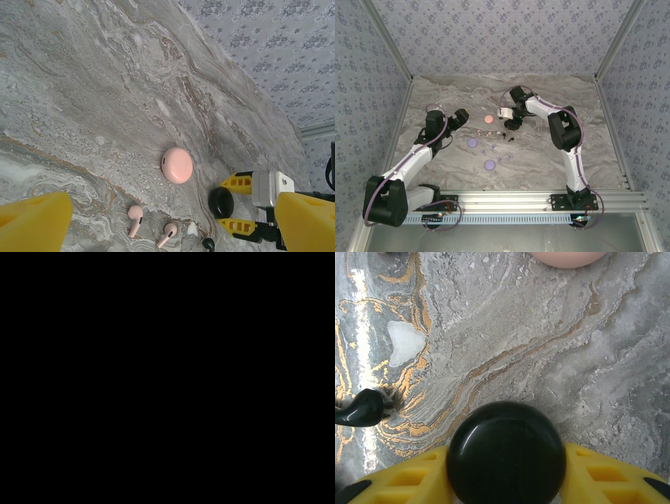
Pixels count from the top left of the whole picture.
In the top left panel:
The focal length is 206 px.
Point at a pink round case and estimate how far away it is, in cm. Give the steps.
Pixel: (177, 165)
Endpoints: (177, 147), (177, 184)
Size in pixels = 184 - 147 = 37 px
True size ≈ 4.9 cm
Depth = focal length * true size / size in pixels = 206 * 4.9 / 37 = 27.3 cm
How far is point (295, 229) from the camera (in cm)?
8.0
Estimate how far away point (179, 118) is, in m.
0.331
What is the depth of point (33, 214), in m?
0.067
